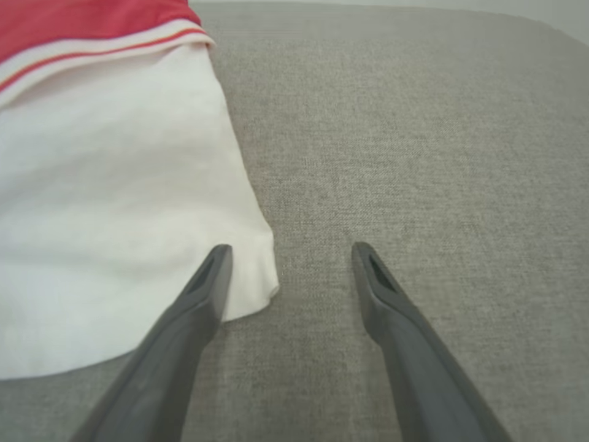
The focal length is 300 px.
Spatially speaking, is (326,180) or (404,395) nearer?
(404,395)

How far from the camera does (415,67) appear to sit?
0.677 ft

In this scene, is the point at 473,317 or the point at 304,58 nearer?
the point at 473,317

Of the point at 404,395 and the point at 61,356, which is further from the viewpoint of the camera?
the point at 61,356

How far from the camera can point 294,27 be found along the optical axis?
24.8 cm

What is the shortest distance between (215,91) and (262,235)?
0.057m

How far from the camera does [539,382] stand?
3.48 inches

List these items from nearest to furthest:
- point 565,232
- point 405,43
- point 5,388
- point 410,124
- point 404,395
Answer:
point 404,395 → point 5,388 → point 565,232 → point 410,124 → point 405,43

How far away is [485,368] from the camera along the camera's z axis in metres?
0.091

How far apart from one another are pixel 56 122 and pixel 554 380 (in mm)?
184

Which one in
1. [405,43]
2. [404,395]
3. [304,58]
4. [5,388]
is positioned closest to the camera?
[404,395]

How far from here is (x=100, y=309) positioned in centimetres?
10.0

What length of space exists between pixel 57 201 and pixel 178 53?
0.069 m

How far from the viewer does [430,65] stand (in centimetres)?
21.0

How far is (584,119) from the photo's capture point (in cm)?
17.6

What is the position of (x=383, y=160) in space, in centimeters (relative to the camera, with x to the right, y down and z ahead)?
(4.4, -2.9, 14.7)

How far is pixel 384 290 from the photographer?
87 millimetres

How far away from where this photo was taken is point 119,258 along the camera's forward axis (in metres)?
0.104

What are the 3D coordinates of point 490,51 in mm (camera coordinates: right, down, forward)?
(152, -131, 231)

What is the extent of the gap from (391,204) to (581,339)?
0.084m

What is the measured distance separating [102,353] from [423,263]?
0.118 meters

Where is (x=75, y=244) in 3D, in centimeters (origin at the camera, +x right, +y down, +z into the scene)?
(-7.5, 0.8, 10.3)

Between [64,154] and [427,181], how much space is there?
5.64 inches
